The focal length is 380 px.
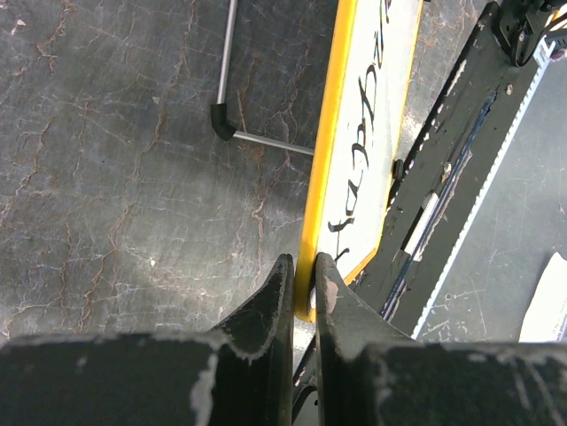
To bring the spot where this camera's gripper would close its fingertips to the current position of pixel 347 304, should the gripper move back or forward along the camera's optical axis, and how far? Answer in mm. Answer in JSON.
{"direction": "back", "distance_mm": 55}

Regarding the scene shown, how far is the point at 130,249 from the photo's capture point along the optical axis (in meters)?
0.256

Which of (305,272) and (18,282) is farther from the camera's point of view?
(18,282)

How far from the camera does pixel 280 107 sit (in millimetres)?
290

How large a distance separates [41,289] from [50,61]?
0.428 ft

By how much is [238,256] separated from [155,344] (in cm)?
26.0

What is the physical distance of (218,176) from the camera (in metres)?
0.276

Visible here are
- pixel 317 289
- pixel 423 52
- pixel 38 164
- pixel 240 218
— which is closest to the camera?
pixel 317 289

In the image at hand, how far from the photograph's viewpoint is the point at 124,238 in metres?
0.252

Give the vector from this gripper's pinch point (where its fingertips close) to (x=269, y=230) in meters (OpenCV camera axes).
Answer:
(-0.019, -0.005, 0.154)

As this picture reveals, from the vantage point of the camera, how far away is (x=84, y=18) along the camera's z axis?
0.732ft

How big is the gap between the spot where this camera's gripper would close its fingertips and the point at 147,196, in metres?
0.146

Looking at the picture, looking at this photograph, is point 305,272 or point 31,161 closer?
point 305,272

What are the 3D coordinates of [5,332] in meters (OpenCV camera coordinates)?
(-0.159, 0.069, 0.230)

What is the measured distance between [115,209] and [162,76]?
88 millimetres

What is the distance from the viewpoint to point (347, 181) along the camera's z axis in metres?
0.160

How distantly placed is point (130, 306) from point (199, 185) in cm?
9.2

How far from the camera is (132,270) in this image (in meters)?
0.258

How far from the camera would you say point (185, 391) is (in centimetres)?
3.3

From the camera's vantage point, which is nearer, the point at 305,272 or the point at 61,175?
the point at 305,272

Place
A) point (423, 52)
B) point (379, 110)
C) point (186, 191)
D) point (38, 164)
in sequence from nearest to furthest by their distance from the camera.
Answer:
point (379, 110), point (38, 164), point (186, 191), point (423, 52)

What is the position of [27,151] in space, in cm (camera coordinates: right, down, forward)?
(-14.1, -3.4, 22.1)

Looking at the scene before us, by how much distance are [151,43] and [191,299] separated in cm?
17.2

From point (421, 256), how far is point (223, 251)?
216 millimetres

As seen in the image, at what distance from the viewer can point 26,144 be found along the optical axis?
0.722 ft

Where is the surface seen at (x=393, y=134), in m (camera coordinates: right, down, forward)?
(0.083, -0.059, 0.284)

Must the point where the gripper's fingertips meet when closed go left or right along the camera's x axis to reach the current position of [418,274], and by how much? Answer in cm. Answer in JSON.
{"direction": "right", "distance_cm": 13.4}
